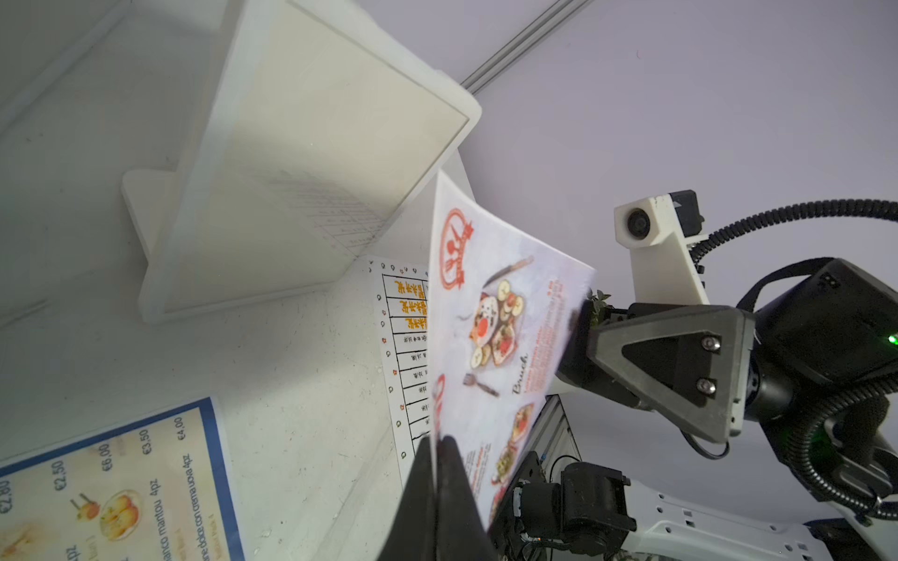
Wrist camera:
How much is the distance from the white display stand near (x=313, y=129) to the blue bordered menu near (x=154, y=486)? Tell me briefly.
Straight line: 218 mm.

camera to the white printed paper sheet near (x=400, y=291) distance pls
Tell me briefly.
Close to 423 mm.

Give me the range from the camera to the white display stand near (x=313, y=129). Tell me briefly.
Approximately 161 mm.

